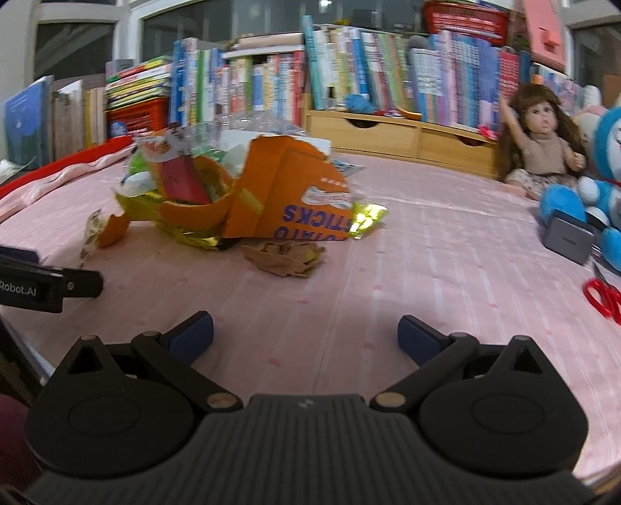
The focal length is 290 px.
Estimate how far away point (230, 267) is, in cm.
20.0
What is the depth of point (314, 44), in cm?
54.2
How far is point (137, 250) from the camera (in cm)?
21.5
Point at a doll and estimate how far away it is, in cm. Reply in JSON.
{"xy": [543, 143], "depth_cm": 37.7}
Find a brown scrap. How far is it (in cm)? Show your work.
Pixel: (287, 256)
Endpoints: (245, 258), (321, 260)
Size in the image = sqrt((321 - 245)^2 + (260 - 258)^2) = 76 px
Physical size: about 5.2 cm
Depth = focal length * physical size / size in the image = 290 * 5.2 / 76 = 19.8 cm
